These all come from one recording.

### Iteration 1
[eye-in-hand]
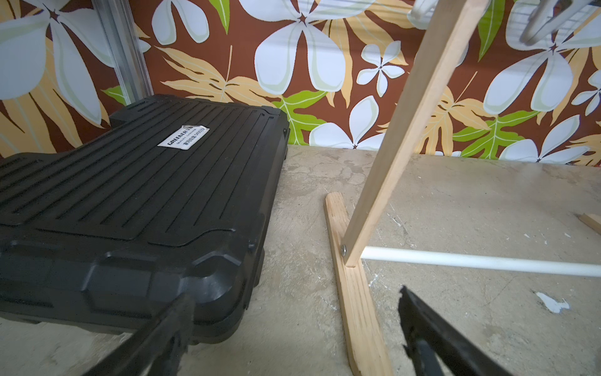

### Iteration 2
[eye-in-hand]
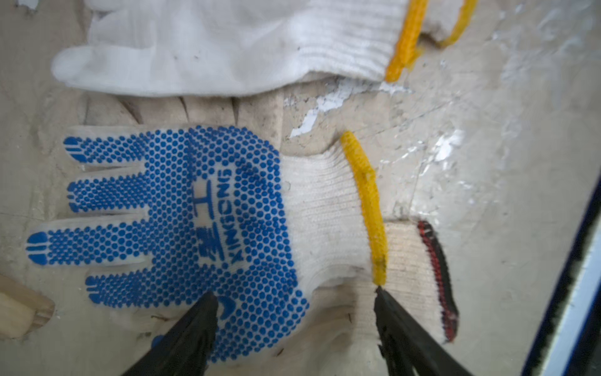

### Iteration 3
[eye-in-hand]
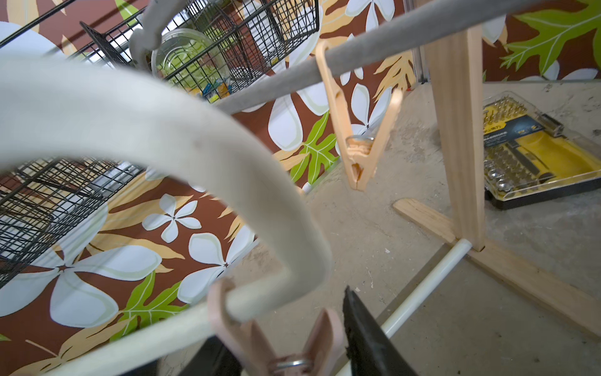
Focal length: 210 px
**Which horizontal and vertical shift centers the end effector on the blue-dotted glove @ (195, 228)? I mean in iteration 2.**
5.9 centimeters left, then 1.2 centimeters up

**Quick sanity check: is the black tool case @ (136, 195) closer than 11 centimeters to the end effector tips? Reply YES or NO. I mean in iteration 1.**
NO

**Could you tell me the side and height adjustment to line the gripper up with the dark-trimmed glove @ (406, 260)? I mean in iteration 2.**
5.9 centimeters right, then 0.1 centimeters up

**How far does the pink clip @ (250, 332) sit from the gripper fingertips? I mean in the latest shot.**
Roughly 3.6 centimeters

